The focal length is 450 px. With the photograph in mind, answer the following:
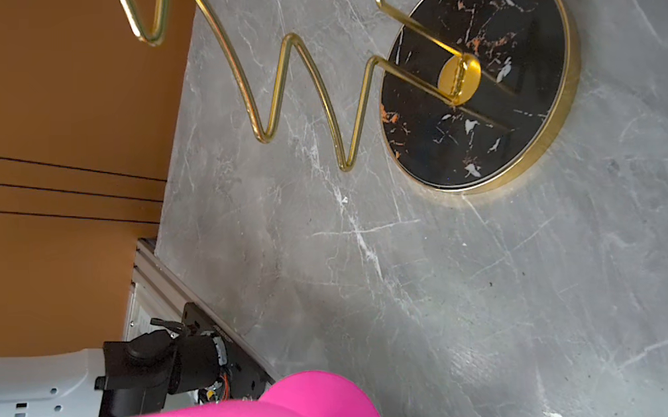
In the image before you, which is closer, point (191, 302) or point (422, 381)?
point (422, 381)

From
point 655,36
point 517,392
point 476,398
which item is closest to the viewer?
point 655,36

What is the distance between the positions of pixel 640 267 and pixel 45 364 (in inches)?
20.27

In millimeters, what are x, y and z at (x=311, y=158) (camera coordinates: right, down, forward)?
(-22, -48, 479)

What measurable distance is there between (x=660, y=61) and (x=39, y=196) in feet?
2.500

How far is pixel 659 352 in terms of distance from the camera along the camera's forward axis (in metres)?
0.244

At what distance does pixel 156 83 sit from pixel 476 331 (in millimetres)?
640

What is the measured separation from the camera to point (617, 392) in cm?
25.7

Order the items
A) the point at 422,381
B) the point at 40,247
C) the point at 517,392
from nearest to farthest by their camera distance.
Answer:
the point at 517,392, the point at 422,381, the point at 40,247

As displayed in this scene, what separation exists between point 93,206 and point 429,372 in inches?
24.24

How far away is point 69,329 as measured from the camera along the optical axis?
76.1cm

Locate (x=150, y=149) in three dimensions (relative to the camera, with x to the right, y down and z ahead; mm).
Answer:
(-305, -90, 773)

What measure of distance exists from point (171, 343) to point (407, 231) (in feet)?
1.012

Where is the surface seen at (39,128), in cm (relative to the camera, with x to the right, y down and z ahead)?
(-41.7, -10.4, 66.5)

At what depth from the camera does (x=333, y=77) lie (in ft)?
1.529

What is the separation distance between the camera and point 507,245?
0.316 metres

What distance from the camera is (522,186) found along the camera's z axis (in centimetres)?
31.2

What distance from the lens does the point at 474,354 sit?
1.070 ft

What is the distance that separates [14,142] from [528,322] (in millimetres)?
696

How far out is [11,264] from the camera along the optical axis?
0.685 meters

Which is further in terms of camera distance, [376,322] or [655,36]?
[376,322]

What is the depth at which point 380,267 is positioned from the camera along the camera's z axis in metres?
0.401

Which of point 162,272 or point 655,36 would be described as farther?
point 162,272
